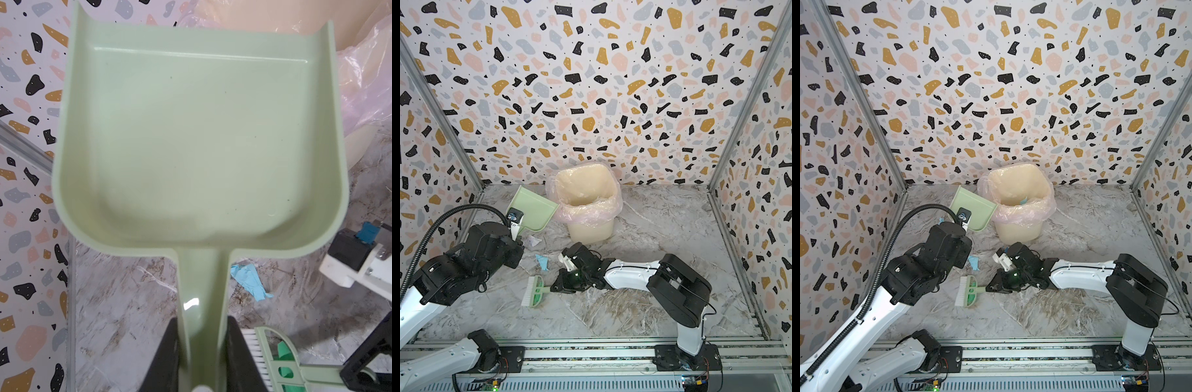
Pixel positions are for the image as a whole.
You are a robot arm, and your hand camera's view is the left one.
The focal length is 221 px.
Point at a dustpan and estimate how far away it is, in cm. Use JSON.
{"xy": [196, 136], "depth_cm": 11.3}
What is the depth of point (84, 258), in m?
0.501
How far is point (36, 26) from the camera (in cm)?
40.4
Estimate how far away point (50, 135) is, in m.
0.568
